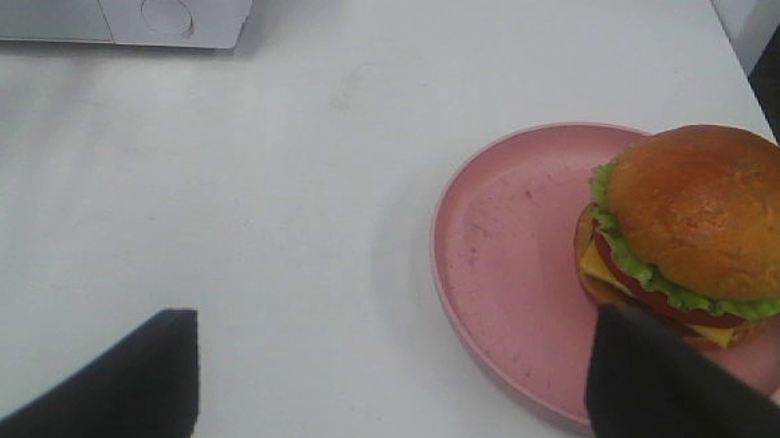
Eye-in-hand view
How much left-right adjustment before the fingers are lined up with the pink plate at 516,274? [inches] right 3.0 in
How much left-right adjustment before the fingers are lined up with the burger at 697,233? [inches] right 5.6 in
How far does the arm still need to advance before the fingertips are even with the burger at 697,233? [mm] 174 mm
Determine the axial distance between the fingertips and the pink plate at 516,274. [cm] 24.8 cm
